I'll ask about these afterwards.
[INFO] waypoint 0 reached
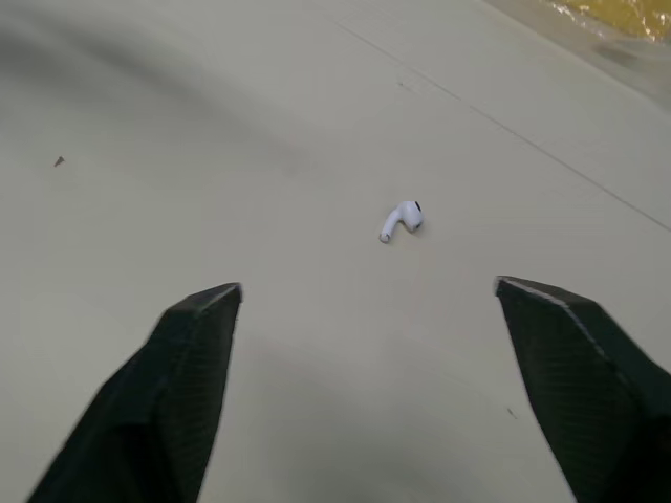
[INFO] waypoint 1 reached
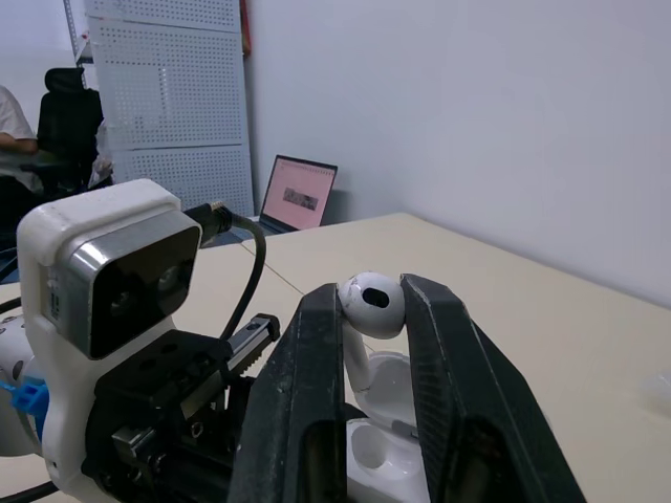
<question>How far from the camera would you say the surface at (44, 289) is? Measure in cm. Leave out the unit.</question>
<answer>11.5</answer>
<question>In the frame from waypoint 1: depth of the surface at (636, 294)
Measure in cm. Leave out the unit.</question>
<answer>58.1</answer>
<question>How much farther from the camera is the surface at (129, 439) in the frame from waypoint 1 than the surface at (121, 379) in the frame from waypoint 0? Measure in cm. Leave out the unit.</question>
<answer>6.0</answer>
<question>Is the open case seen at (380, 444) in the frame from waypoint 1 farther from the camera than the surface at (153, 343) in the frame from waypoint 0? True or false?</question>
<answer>true</answer>
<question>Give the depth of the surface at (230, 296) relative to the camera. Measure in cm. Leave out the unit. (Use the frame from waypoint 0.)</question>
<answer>9.5</answer>
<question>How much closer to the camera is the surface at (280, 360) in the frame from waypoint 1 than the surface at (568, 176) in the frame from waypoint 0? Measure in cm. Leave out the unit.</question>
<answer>21.9</answer>
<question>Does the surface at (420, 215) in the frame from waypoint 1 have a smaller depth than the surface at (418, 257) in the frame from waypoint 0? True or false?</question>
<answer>false</answer>
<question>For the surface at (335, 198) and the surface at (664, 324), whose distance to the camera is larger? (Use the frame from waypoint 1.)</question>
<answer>surface at (335, 198)</answer>
